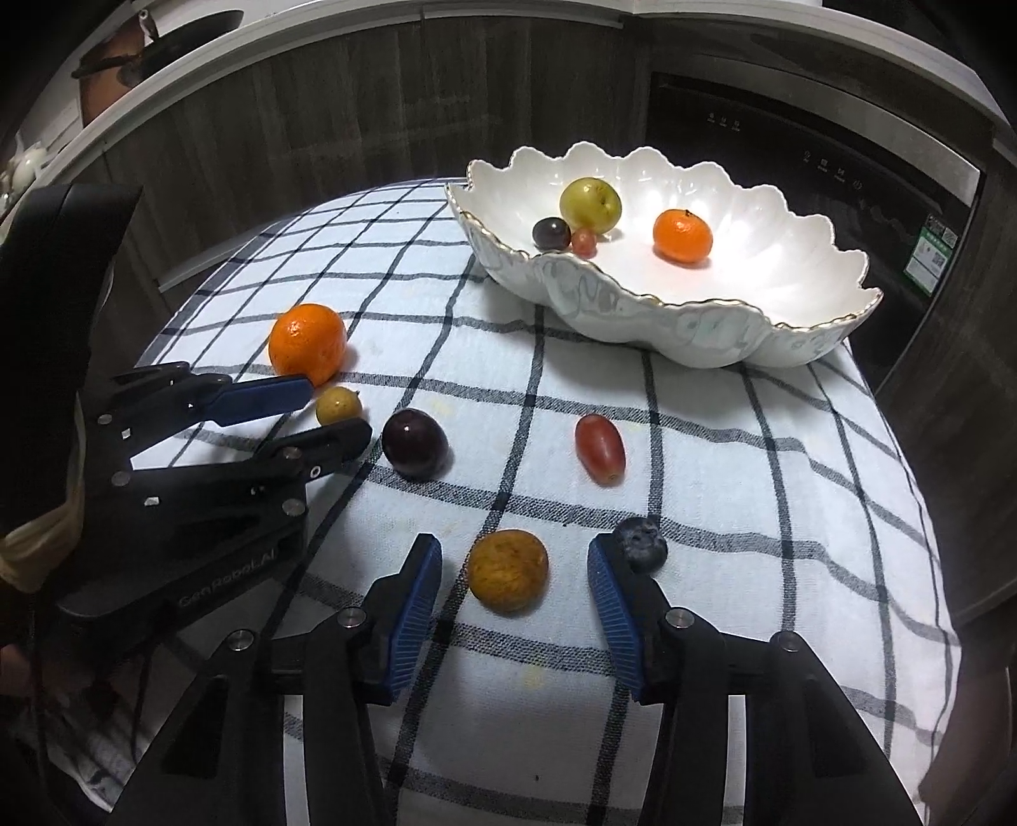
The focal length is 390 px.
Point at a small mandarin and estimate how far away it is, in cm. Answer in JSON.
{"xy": [684, 237], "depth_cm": 23.3}
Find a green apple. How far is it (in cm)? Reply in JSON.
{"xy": [590, 203], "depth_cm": 24.7}
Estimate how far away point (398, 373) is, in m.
0.198
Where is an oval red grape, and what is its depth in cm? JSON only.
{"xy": [599, 447], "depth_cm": 15.2}
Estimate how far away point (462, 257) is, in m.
0.273
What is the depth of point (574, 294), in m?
0.149
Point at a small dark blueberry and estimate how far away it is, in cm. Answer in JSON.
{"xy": [644, 541], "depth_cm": 12.5}
